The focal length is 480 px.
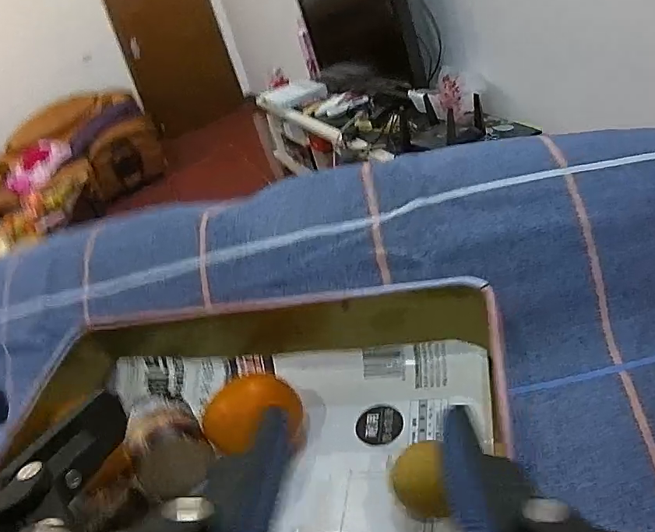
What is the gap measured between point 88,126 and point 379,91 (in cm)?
248.5

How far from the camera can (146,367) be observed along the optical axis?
23.1 centimetres

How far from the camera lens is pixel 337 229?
0.717 ft

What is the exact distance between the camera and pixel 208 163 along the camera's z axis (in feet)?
10.43

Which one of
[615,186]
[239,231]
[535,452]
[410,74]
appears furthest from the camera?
[410,74]

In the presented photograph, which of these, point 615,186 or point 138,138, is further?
point 138,138

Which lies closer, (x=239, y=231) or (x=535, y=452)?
(x=535, y=452)

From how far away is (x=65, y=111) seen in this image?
3250 mm

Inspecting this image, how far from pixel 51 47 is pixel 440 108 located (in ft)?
11.95

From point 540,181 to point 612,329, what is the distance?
0.233 feet

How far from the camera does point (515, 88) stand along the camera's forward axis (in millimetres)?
1170

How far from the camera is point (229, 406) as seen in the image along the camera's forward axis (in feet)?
0.56

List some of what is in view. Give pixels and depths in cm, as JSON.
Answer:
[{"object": "small yellow fruit", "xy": [417, 479], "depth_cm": 13.4}]

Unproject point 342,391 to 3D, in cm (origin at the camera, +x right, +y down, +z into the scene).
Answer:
(0.6, 5.2, 19.5)

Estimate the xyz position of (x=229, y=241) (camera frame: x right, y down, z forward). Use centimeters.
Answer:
(-4.9, -1.2, 23.5)

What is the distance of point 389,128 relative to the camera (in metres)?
1.32

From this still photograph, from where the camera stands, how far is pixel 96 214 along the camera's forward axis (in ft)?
7.43

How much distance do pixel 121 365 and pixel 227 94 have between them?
4302 millimetres
